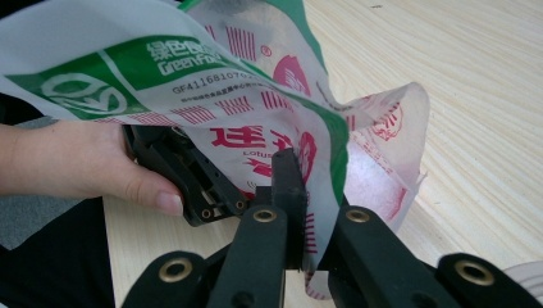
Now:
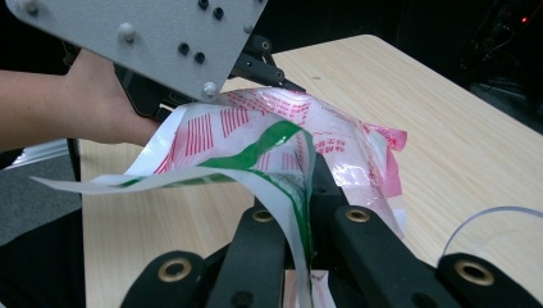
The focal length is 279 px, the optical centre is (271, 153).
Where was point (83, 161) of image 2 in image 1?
hidden
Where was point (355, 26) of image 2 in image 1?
out of view
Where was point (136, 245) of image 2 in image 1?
[173, 246]
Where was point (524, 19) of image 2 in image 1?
out of view
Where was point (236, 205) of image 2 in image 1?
hidden
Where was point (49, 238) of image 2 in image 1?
[79, 233]
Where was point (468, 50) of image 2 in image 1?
out of view
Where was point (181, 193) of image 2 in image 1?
hidden
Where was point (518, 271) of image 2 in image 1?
out of view
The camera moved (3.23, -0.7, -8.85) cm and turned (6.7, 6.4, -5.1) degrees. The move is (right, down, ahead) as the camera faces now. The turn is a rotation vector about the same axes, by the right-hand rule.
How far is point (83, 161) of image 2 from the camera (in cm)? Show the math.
Same point in image 1: hidden, so can't triangulate
Depth by eye ~ 35.2 cm
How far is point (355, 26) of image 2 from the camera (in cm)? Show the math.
Same point in image 1: out of view, so can't triangulate
Depth by eye ~ 146.1 cm
